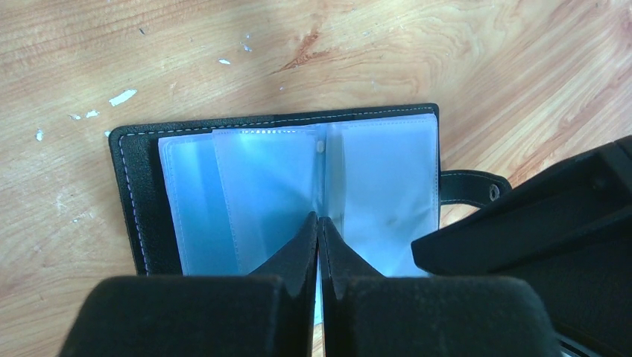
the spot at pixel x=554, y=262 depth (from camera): 11 cm
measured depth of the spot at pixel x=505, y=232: 12 cm
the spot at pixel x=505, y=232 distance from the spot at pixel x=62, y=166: 16 cm
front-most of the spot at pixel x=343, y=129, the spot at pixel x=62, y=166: the spot at pixel x=62, y=166
